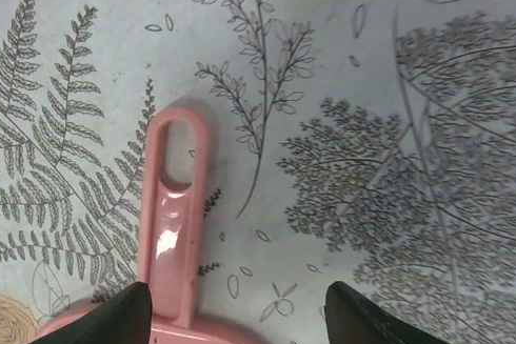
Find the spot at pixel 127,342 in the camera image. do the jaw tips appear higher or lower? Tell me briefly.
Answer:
In the camera image, the jaw tips appear higher than the spot at pixel 127,342.
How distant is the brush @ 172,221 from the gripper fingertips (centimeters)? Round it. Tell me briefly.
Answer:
4 cm from the fingertips.
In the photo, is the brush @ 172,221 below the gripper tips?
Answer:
No.
